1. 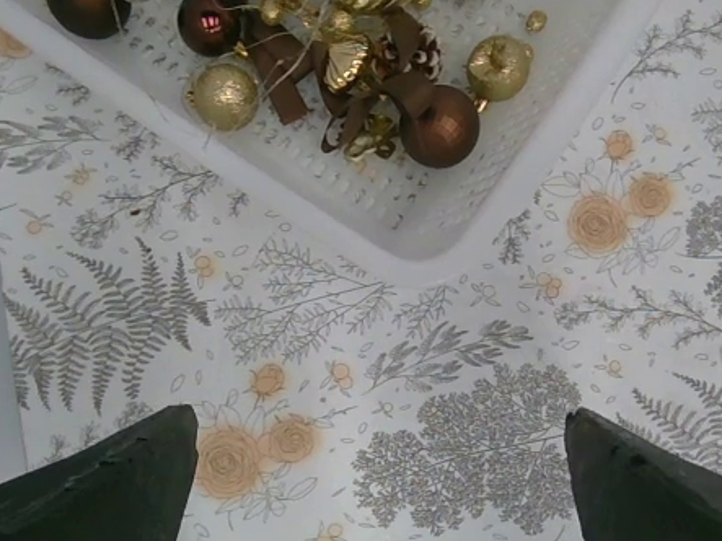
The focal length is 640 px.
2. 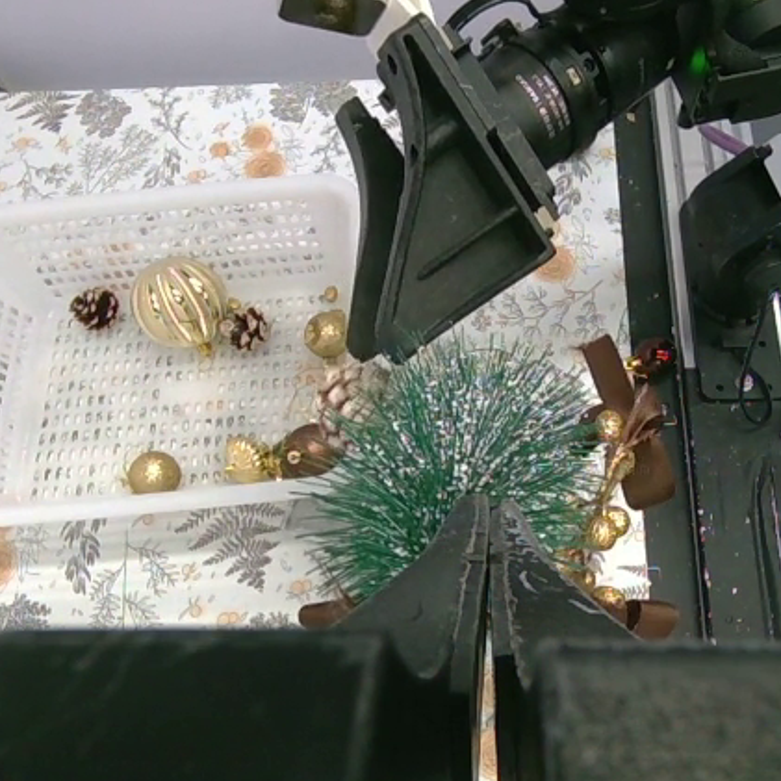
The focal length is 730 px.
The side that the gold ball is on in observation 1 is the left.
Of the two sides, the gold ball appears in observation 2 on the left.
